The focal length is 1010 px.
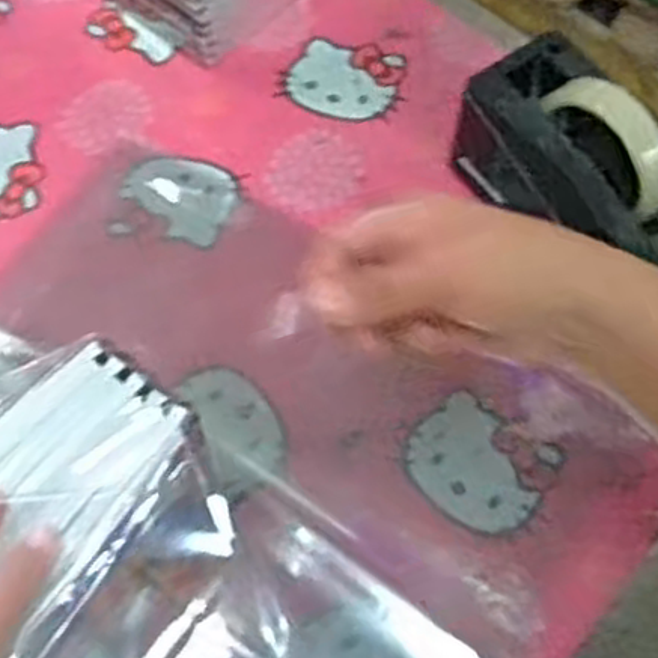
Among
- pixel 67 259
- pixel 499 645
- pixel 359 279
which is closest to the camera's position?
pixel 359 279

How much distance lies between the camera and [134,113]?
69.7cm

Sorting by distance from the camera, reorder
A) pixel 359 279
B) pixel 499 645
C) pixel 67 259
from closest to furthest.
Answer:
1. pixel 359 279
2. pixel 499 645
3. pixel 67 259

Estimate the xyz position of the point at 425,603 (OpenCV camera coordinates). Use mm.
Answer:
(50, 143, 567)

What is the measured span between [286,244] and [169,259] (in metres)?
0.08

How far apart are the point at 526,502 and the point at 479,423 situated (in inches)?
1.95

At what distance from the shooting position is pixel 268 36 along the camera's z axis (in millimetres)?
733

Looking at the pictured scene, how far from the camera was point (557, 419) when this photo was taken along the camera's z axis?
0.60 metres

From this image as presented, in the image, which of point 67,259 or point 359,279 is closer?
point 359,279

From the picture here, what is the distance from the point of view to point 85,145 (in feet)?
2.25

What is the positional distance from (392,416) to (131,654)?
19.3 centimetres

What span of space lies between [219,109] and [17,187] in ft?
0.49

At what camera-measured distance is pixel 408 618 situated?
0.56 m

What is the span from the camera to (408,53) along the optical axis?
0.72 m

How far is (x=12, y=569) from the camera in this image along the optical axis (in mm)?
364

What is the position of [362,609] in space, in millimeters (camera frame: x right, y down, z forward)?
(16, 146, 563)

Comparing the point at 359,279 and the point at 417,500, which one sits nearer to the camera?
the point at 359,279

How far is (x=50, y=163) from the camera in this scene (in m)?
0.68

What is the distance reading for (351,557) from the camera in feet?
1.89

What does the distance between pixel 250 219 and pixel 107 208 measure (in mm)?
97

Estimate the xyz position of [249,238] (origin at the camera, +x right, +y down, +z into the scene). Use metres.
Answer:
(-0.052, -0.059, 0.653)

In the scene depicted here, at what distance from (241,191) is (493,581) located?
286 mm
